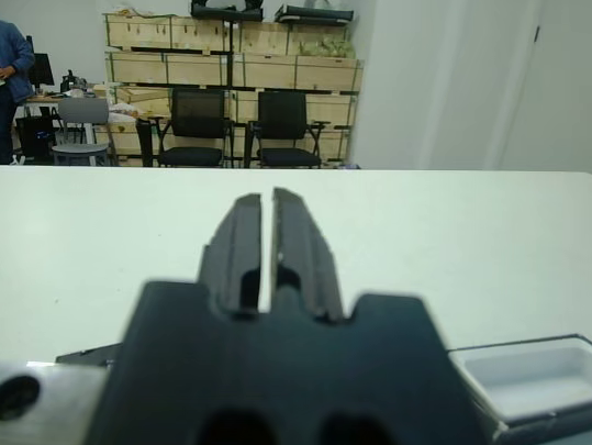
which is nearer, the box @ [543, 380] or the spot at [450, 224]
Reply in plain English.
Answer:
The box @ [543, 380], it seems.
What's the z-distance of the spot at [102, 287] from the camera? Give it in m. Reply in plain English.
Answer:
Close to 0.273 m.
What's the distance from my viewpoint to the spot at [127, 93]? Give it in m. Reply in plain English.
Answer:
About 2.611 m from the camera.
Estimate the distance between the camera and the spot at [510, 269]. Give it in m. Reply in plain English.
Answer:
Maybe 0.358 m.
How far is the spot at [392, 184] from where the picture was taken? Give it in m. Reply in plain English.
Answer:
The spot at [392, 184] sits about 0.653 m away.
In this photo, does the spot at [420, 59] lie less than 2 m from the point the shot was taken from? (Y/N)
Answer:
N.
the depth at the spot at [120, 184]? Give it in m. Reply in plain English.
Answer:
Its depth is about 0.538 m.
